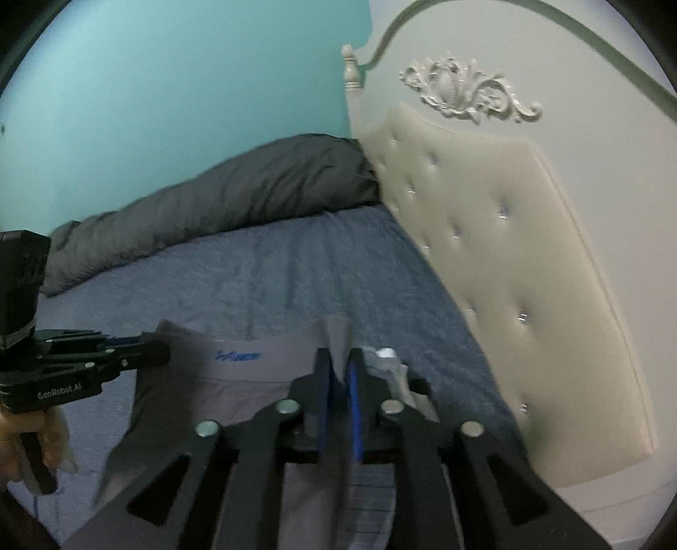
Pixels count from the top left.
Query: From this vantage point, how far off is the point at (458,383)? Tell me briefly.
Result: From where the picture was taken, the point at (458,383) is about 13.0 inches away.
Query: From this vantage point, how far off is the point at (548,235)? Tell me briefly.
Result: From where the picture was taken, the point at (548,235) is about 7.6 inches away.
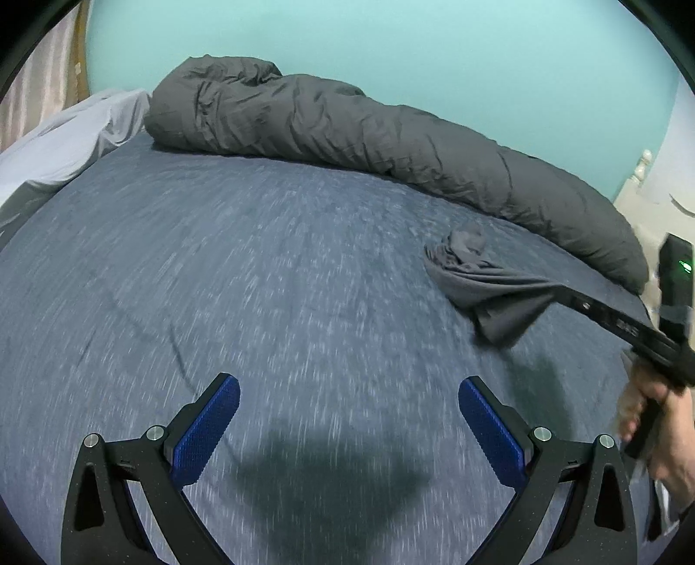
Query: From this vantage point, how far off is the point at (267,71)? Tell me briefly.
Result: From where the picture was taken, the point at (267,71) is about 21.5 inches away.
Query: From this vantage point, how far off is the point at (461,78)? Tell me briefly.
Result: From where the picture was taken, the point at (461,78) is about 23.2 inches away.
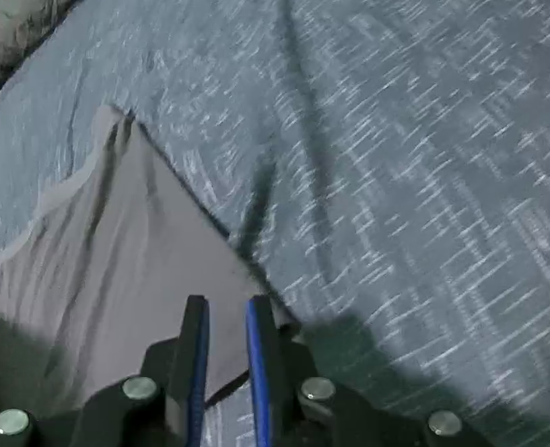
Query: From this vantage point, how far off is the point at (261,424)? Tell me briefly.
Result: From where the picture was taken, the point at (261,424) is about 2.9 inches away.
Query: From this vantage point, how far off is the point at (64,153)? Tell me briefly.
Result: From where the picture was taken, the point at (64,153) is about 13.4 inches away.
